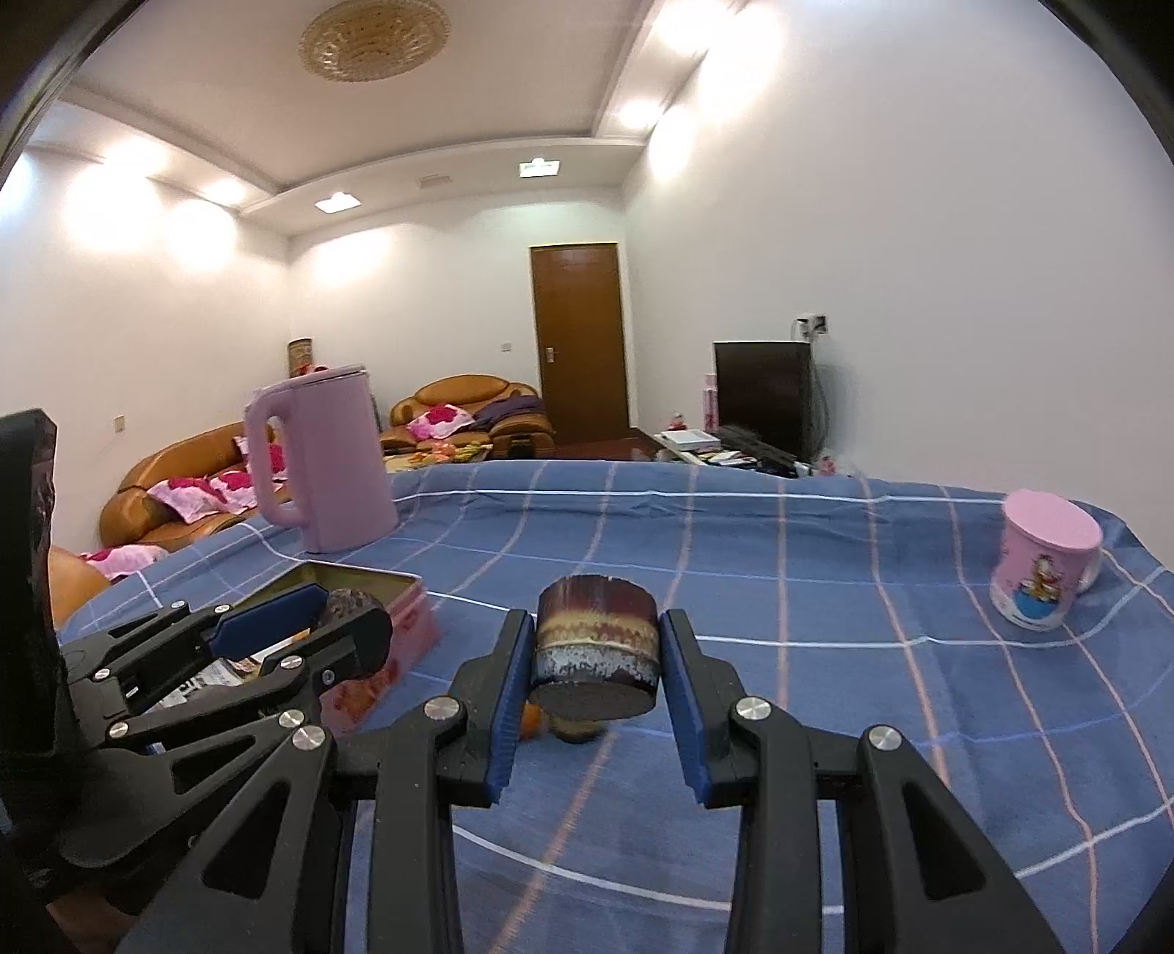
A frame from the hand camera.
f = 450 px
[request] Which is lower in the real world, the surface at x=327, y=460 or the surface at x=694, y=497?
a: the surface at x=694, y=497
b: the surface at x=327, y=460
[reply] a: the surface at x=694, y=497
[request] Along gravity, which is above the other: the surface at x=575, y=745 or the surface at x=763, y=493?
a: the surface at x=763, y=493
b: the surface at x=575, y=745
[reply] a: the surface at x=763, y=493
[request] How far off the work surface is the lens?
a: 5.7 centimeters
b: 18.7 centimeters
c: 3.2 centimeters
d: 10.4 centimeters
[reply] b: 18.7 centimeters
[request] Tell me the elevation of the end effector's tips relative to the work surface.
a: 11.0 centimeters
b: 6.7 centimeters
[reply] a: 11.0 centimeters
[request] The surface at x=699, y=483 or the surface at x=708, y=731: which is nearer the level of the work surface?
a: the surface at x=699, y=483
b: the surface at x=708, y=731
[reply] a: the surface at x=699, y=483
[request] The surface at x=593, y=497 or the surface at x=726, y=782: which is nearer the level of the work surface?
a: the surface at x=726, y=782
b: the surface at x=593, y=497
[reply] b: the surface at x=593, y=497
